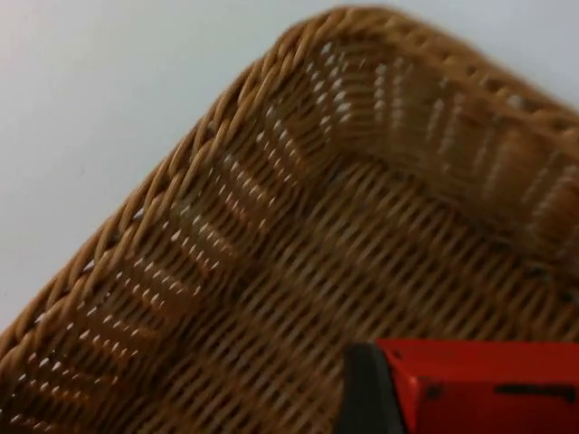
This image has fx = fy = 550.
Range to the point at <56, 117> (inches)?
Around 11.2 in.
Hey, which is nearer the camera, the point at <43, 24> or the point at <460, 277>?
The point at <460, 277>.
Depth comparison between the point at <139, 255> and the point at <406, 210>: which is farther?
The point at <406, 210>.
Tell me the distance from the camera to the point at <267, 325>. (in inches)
Around 9.0 in.
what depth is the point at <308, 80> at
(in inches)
Around 8.2 in.
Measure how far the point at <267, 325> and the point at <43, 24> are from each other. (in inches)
Around 8.3 in.
